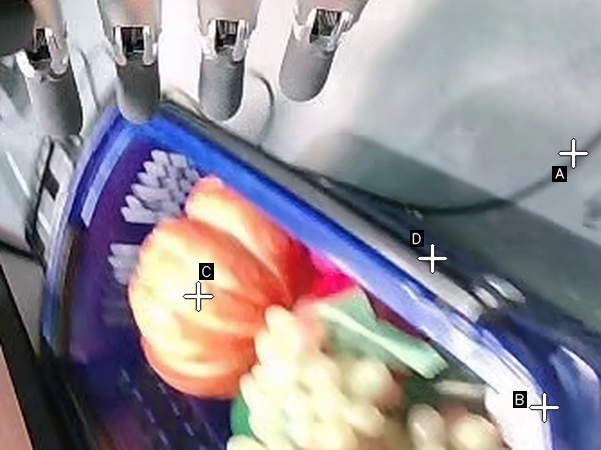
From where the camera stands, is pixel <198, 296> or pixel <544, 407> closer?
Pixel <544, 407>.
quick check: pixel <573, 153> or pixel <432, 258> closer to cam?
Pixel <432, 258>.
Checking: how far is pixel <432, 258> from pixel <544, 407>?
6.8 centimeters.
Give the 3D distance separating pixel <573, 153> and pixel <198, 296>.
36.7 centimeters.
